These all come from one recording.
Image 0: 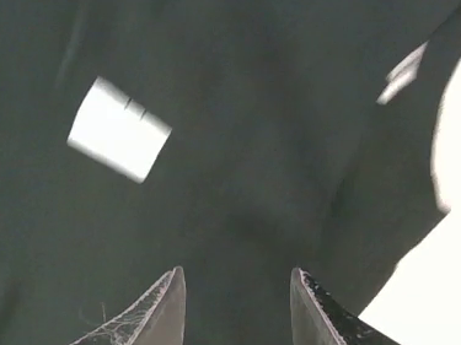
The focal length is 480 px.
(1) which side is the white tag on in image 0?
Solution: left
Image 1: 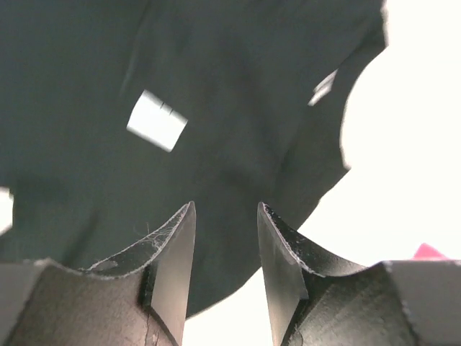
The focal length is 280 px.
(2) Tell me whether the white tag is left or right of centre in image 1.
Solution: left
